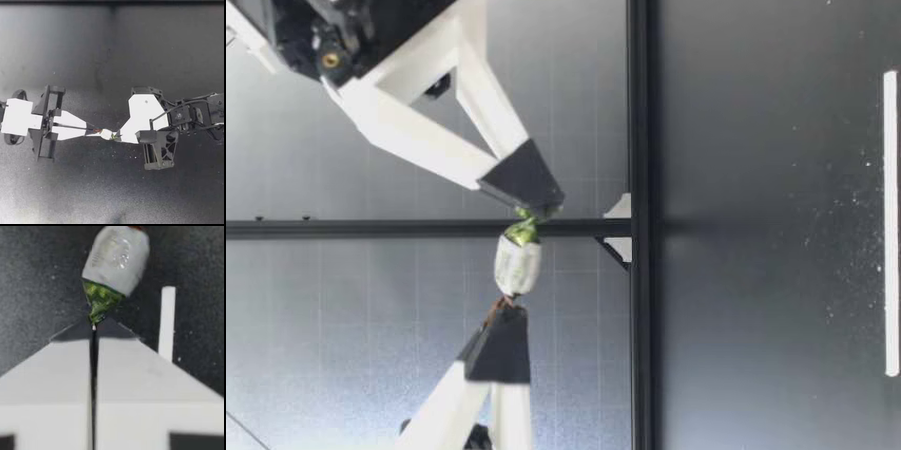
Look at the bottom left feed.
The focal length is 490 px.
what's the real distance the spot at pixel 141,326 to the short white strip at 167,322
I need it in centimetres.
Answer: 1.9 centimetres.
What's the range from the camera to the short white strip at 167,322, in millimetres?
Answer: 355 millimetres.
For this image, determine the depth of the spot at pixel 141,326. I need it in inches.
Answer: 13.9 inches.
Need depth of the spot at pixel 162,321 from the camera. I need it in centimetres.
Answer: 35.6 centimetres.
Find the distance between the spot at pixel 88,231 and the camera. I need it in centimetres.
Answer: 37.2 centimetres.
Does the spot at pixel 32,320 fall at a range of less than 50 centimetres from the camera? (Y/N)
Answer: Y.
